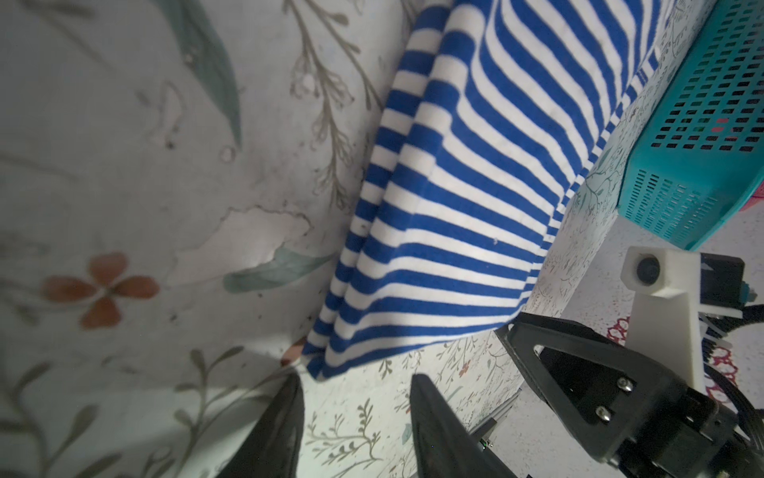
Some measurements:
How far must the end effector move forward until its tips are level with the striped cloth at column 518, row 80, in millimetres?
approx. 31 millimetres
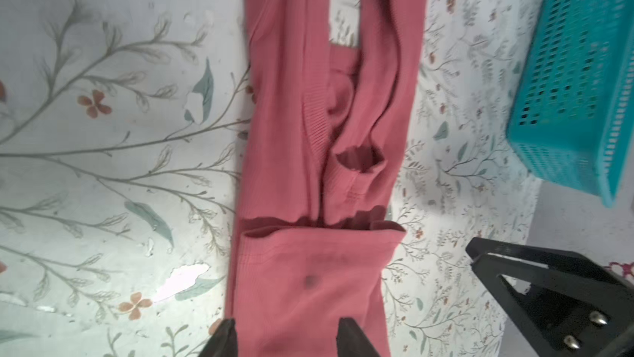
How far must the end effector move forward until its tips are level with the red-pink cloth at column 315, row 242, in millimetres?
approx. 81 millimetres
